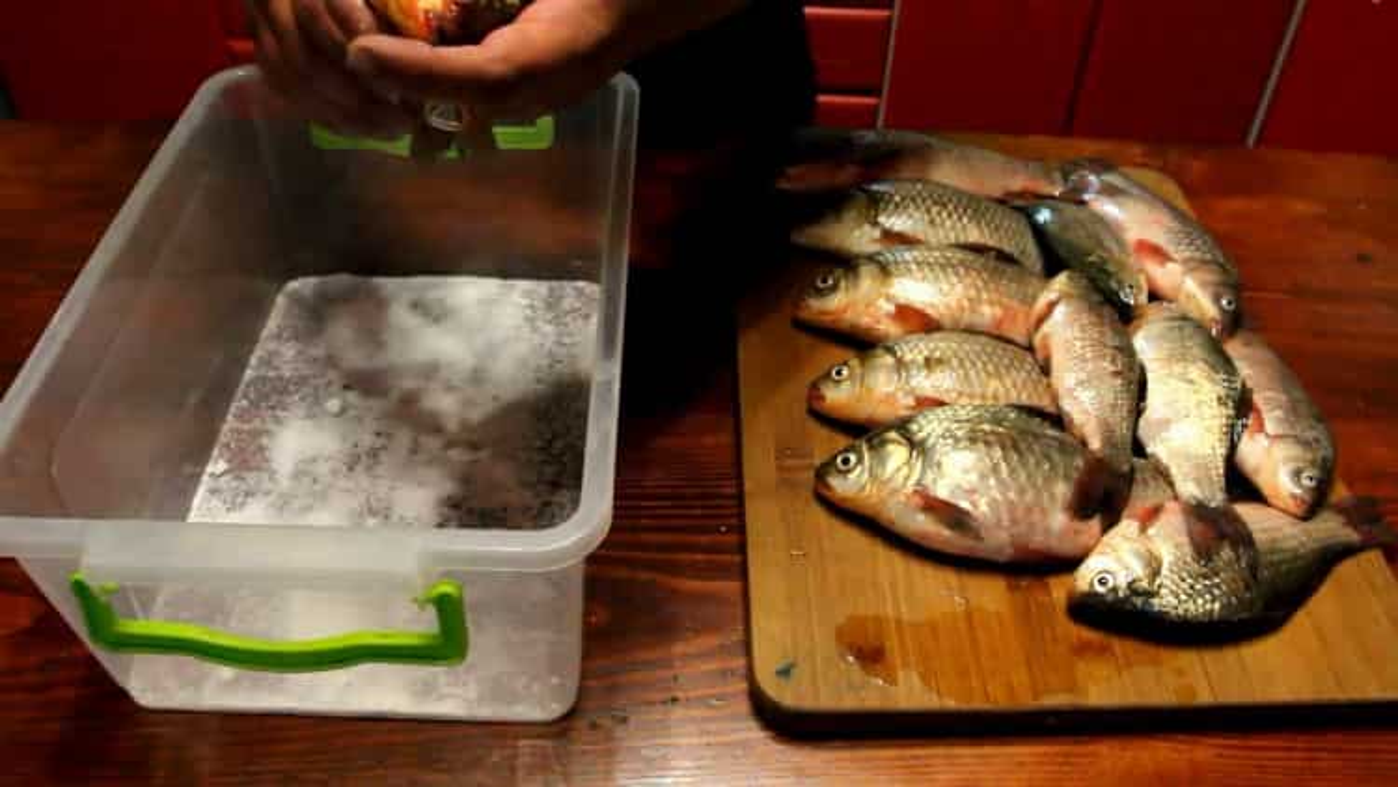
Operator: is the green handle on container at (280, 651) more distant from the lens than pixel (986, 521)
a) No b) Yes
Robot: a) No
Operator: Please tell me the depth of pixel (1370, 439) as seen from the camera.
a) 60.0cm b) 36.4cm c) 22.1cm d) 98.7cm
Robot: d) 98.7cm
Operator: In three-dimensional space, how far apart are pixel (986, 521) and the green handle on container at (280, 651)?
a) 52.9cm b) 35.8cm
Robot: b) 35.8cm
Operator: Is distance camera to pixel (1350, 566) smaller than 200cm?
a) Yes b) No
Robot: a) Yes
Operator: Find the distance between pixel (306, 442) and the camera.
a) 206.0cm b) 96.4cm c) 21.1cm d) 45.1cm
Robot: b) 96.4cm
Operator: Could you tell me how far apart pixel (1350, 566) and pixel (1370, 439) really are?
a) 11.0cm b) 6.2cm
Robot: a) 11.0cm
